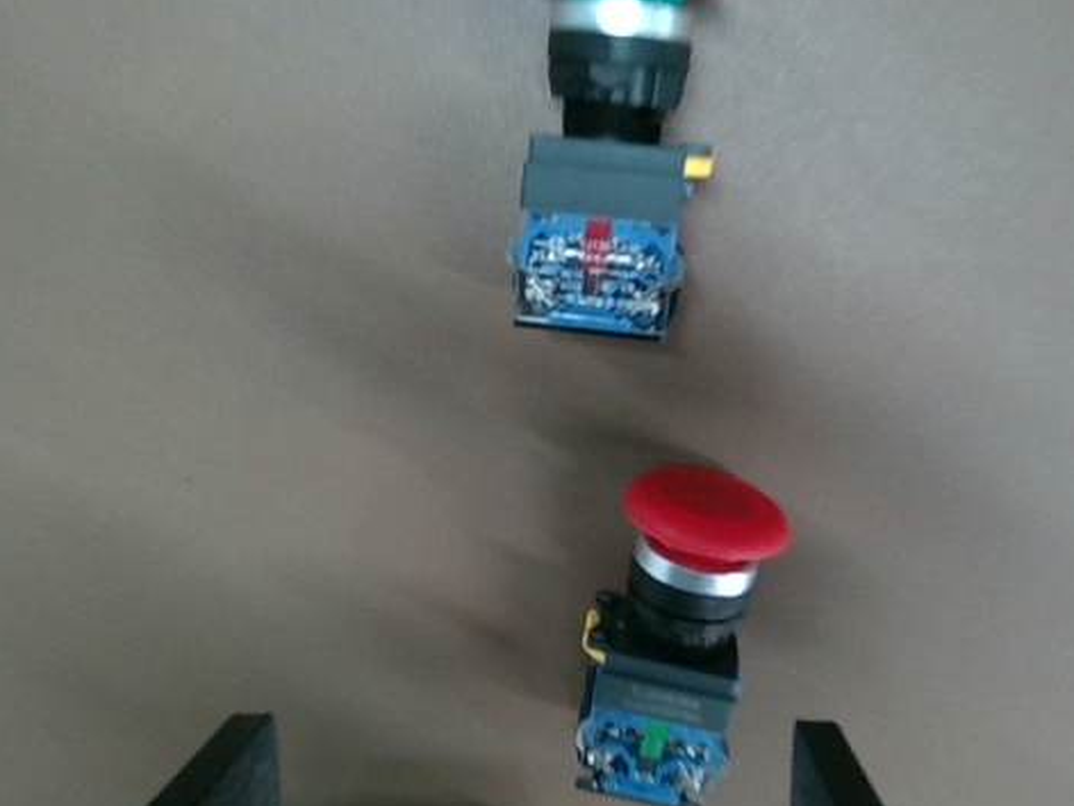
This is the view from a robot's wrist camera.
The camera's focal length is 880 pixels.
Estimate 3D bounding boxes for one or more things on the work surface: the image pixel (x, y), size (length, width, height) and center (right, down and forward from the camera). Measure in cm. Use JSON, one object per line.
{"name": "red push button switch", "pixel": [697, 517], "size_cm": [3.6, 1.6, 3.5], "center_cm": [3.8, 2.6, 20.1]}

